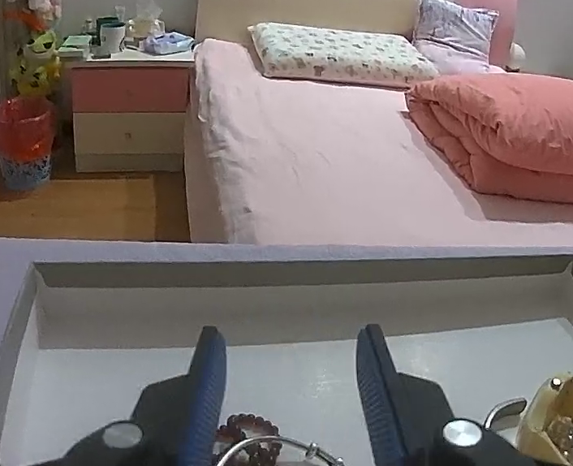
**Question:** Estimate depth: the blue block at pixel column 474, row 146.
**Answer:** I can't see the blue block here.

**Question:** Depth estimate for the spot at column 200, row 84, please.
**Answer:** The depth is 160.0 cm.

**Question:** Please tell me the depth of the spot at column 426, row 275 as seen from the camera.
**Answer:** 27.0 cm, roughly.

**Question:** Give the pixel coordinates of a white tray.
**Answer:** column 15, row 381

